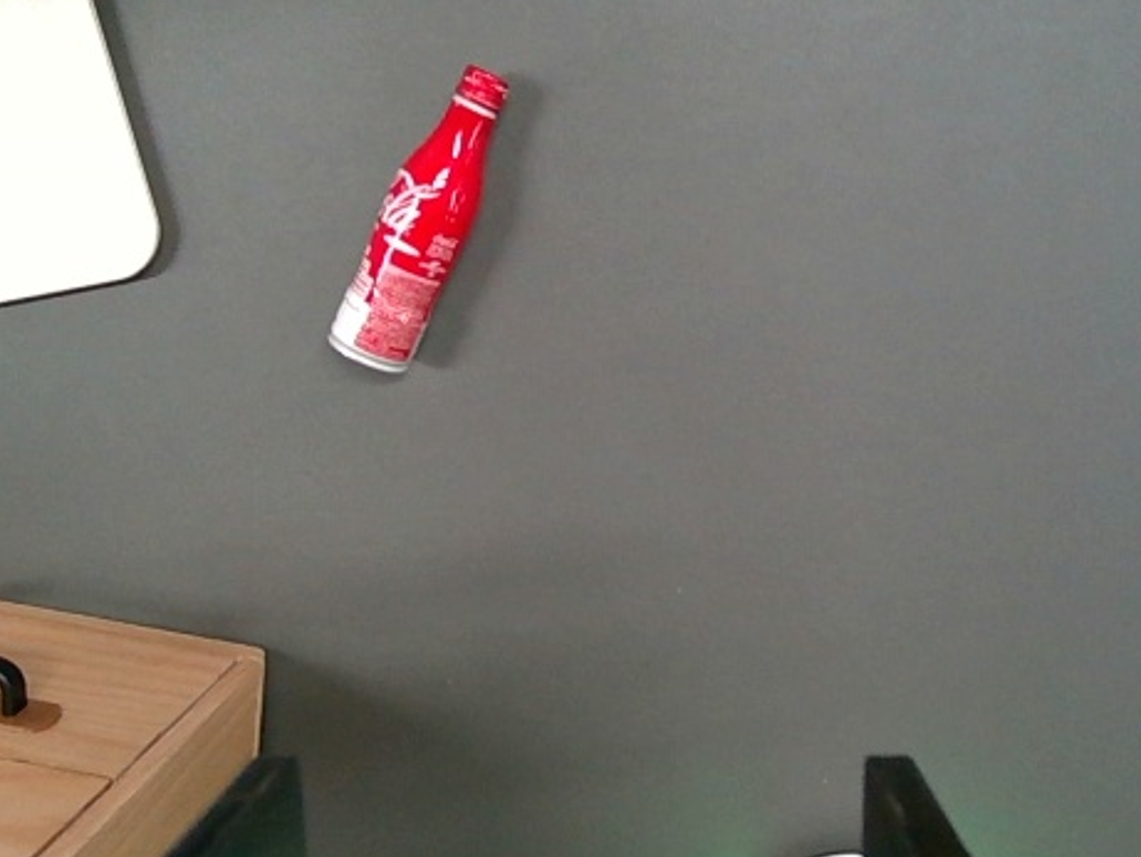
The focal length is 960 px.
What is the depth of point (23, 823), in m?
0.466
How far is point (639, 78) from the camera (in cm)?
57.9
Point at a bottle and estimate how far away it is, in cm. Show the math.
Position in the image: (431, 204)
Edges: (365, 362), (486, 71)
Size in pixels = √((486 - 365)² + (362 - 71)²) = 315 px
Real size ≈ 18.4 cm
Depth = focal length · real size / size in pixels = 960 · 18.4 / 315 = 56.1 cm
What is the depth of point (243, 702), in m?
0.640
